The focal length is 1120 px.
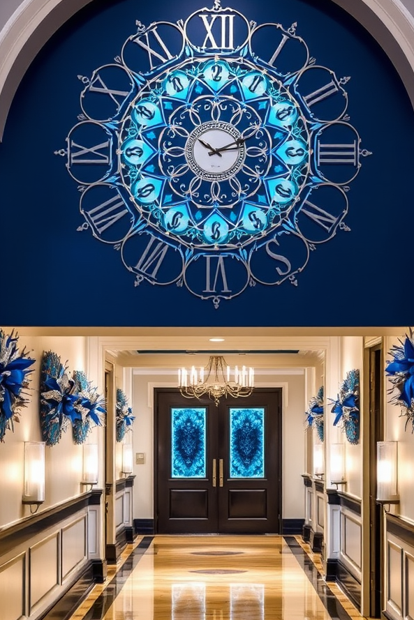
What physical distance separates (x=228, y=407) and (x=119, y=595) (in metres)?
6.89

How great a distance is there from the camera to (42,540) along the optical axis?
781 cm

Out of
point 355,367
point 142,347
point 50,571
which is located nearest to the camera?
point 50,571

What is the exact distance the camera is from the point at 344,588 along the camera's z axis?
34.0 feet

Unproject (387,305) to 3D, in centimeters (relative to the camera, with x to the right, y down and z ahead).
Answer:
(84, -2, 522)

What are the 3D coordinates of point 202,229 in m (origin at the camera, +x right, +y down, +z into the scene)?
(-0.02, -0.38, 5.21)

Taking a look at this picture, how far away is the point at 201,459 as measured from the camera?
1695 centimetres

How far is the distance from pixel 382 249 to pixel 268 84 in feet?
3.11

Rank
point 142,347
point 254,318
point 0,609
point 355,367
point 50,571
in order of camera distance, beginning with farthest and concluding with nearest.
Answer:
1. point 142,347
2. point 355,367
3. point 50,571
4. point 0,609
5. point 254,318

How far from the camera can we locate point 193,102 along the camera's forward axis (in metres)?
5.23

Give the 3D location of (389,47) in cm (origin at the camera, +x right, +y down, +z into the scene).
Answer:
(85, -123, 516)

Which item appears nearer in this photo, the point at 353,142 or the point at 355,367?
the point at 353,142

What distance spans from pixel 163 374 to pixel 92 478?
6591mm

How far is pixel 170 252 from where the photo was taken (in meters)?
5.22

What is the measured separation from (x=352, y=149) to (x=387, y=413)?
3.19 m

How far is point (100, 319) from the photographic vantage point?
520cm

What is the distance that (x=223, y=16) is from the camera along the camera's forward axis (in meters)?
5.28

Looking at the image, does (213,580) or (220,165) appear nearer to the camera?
(220,165)

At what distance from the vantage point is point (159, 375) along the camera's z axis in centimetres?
1684

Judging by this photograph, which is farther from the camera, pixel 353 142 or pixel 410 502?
pixel 410 502

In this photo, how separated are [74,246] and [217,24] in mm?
1263

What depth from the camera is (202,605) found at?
9.69m

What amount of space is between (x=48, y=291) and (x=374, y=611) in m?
4.77
